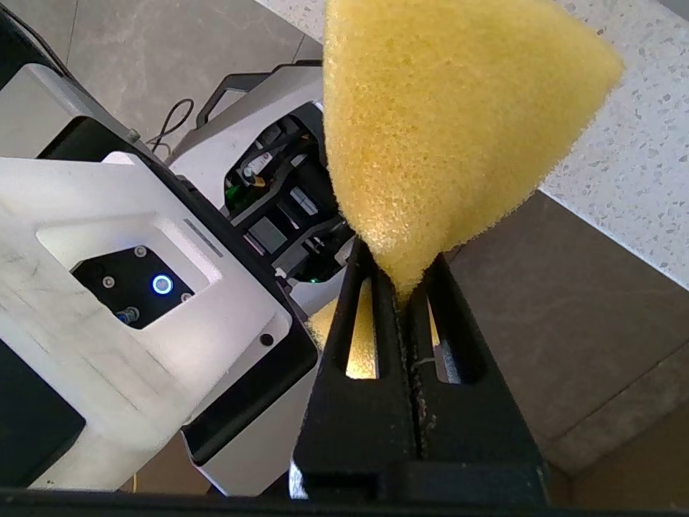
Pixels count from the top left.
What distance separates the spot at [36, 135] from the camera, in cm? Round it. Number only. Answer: 37
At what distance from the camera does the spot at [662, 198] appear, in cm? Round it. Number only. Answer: 24
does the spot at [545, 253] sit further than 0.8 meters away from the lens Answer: Yes
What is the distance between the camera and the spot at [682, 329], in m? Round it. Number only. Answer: 1.18
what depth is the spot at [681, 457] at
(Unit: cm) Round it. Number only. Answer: 115
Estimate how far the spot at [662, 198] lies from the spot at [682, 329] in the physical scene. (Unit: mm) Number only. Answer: 1195
